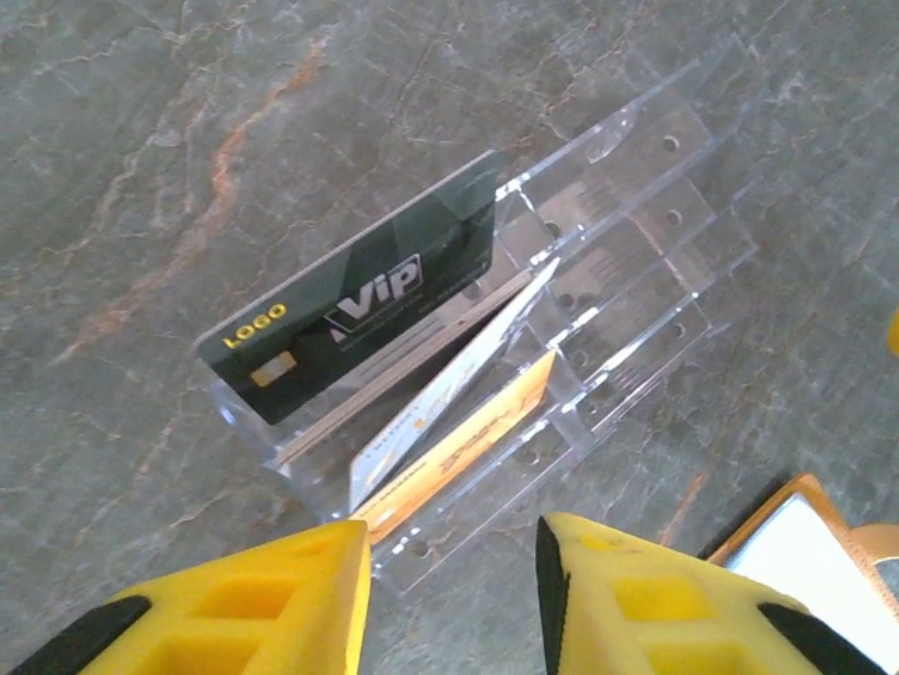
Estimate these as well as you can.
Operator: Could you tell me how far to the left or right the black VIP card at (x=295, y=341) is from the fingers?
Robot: 0.039 metres left
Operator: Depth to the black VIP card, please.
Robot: 0.138 metres
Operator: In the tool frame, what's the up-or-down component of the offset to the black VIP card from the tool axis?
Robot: 0.011 metres up
